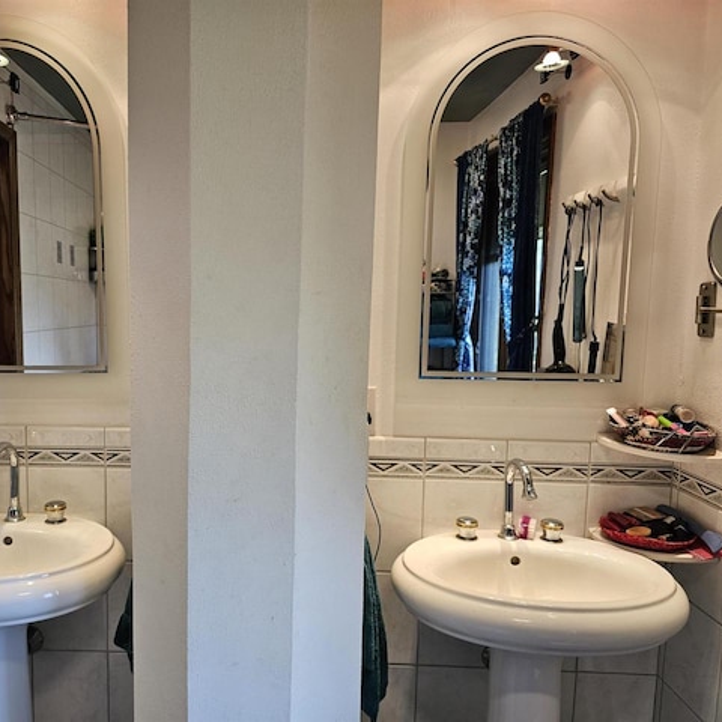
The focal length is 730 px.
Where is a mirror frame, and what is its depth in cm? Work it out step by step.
Location: (624, 221)
Edges: (516, 378), (546, 38)
Span in pixels = √((546 − 516)² + (378 − 38)²) = 341 px
True span ≈ 70.2 cm
Depth = focal length × true span ÷ span in pixels = 730 × 70.2 ÷ 341 = 150.3 cm
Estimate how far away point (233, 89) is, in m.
0.906
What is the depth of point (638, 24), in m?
1.482
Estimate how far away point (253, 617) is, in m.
0.959
